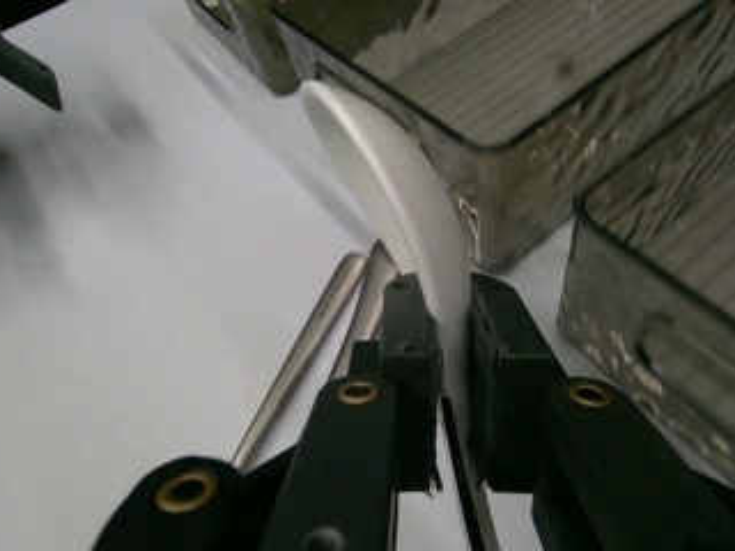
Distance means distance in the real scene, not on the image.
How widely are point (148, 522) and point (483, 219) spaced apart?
15.9cm

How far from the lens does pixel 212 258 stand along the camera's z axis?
0.263 m

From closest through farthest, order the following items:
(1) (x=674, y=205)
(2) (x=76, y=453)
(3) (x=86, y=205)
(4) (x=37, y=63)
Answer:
(1) (x=674, y=205) → (2) (x=76, y=453) → (4) (x=37, y=63) → (3) (x=86, y=205)

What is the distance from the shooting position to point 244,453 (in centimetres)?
19.9

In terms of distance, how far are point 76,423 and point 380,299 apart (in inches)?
5.74

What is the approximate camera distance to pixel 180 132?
32.9 cm

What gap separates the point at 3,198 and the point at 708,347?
0.392 metres

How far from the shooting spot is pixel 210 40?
0.384 m

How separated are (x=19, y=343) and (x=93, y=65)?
24.9 centimetres

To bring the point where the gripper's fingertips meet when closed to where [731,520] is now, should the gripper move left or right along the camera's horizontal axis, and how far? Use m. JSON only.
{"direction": "right", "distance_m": 0.020}

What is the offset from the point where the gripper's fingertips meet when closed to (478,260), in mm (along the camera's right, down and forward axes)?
(34, -13, 104)

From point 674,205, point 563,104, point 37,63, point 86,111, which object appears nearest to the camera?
point 563,104

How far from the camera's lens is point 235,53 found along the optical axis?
34.8 centimetres

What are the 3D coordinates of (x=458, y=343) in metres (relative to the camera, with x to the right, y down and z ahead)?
(0.016, 0.012, 0.090)

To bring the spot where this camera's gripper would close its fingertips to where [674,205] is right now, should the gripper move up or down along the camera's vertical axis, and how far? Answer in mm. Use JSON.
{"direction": "up", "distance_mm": 35}

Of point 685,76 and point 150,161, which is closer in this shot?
point 685,76

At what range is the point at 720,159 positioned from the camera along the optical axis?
19.7 centimetres

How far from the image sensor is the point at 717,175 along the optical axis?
8.25 inches

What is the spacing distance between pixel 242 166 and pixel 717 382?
0.254 m

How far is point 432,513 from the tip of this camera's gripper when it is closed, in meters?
0.098

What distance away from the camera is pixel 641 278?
130mm

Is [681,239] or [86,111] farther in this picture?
[86,111]

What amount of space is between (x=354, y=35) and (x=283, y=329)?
0.168 m

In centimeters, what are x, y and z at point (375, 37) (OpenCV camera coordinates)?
(0.5, -13.7, 28.6)

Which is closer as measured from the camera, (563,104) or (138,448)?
(563,104)

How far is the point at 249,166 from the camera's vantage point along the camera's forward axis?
0.969 feet

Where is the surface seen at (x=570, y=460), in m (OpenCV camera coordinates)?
(0.025, 0.022, 0.059)
